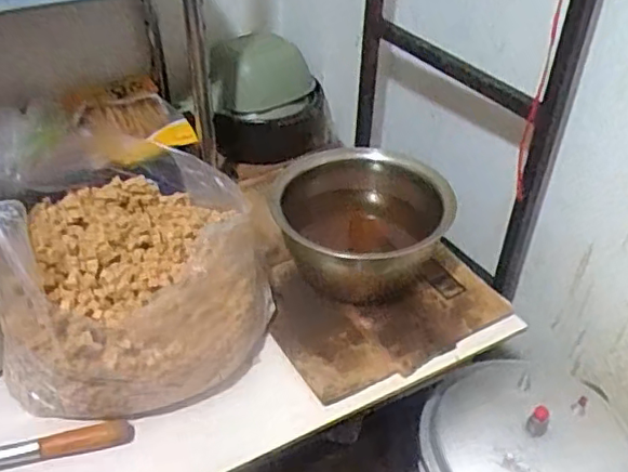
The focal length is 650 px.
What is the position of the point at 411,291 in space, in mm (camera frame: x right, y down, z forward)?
(150, 86, 996)

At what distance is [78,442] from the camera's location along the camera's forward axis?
80.0cm

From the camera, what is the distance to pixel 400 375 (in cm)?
89.5

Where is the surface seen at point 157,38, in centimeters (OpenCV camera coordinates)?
(-31.5, -39.7, 131.8)

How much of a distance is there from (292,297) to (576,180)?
48.6cm

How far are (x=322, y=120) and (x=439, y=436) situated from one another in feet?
2.227

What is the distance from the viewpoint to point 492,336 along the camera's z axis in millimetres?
946

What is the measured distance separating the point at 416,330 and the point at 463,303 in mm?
92

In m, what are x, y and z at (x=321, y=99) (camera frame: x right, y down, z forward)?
(0.015, -0.268, 1.277)

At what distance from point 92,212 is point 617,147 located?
0.764 m

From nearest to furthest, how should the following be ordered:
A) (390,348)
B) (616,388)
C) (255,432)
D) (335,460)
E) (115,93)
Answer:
(255,432), (390,348), (616,388), (335,460), (115,93)

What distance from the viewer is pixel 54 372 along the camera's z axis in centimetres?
77.8

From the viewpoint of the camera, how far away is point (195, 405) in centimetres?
88.7

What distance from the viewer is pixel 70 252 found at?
2.726 ft

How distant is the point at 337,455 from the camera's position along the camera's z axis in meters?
1.150

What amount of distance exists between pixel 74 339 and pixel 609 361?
2.674 feet

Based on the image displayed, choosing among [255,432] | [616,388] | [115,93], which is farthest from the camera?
[115,93]

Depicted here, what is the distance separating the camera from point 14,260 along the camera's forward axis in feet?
2.385

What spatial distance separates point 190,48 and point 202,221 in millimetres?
557

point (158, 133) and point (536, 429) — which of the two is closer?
point (536, 429)

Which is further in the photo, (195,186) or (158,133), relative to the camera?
(158,133)

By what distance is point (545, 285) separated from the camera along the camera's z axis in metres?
1.129

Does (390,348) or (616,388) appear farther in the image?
(616,388)
